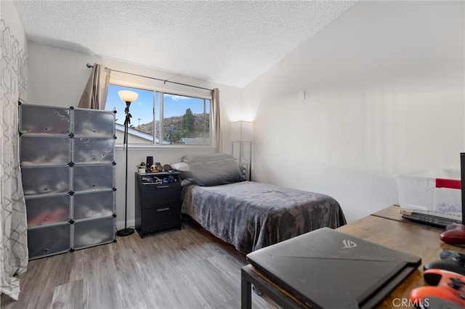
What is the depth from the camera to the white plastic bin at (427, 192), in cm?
117.4
